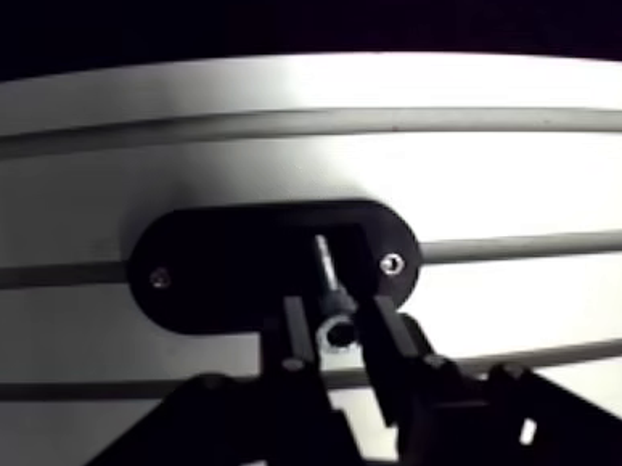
What's the camera's distance to the tabletop located at <545, 179>, in cm?
Answer: About 22.9 centimetres.
Tell me how far into the scene the point at <494, 185> sits, measured from the camera. (Unit: cm)
Answer: About 22.7 centimetres.
how far is it the black oval holder located at <208, 267> to the tabletop located at <545, 179>
(Unit: cm)
Answer: About 13.3 centimetres.
Which of the point at <381, 301> and the black oval holder located at <208, 267> is at the greater distance from the camera?
Answer: The black oval holder located at <208, 267>.
